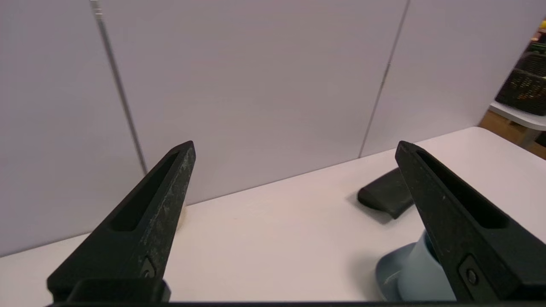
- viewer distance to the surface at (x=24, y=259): 15.2 inches
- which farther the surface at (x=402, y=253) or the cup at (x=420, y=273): The surface at (x=402, y=253)
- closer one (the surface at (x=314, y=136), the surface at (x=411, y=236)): The surface at (x=411, y=236)
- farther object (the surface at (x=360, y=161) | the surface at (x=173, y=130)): The surface at (x=360, y=161)
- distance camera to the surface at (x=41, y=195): 14.0 inches
